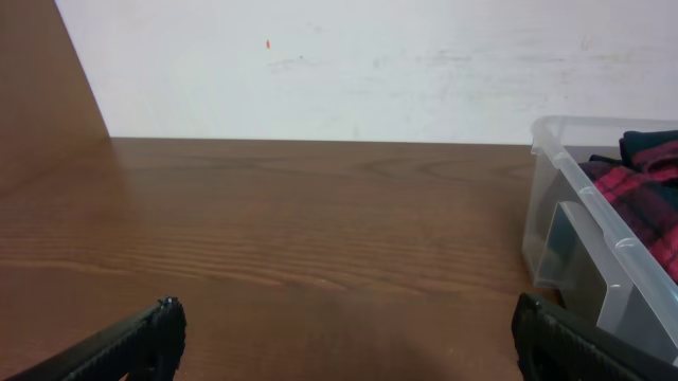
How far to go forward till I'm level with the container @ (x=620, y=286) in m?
About 0.07m
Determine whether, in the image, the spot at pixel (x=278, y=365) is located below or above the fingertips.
Below
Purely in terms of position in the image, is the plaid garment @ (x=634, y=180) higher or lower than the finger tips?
Higher
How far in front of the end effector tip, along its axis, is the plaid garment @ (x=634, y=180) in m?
About 0.16m
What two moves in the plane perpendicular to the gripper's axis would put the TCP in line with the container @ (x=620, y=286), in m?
Right 0.15m and down 0.06m
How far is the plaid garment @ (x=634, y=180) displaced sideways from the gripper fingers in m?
Right 0.22m
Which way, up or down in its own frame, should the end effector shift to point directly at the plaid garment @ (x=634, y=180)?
Down
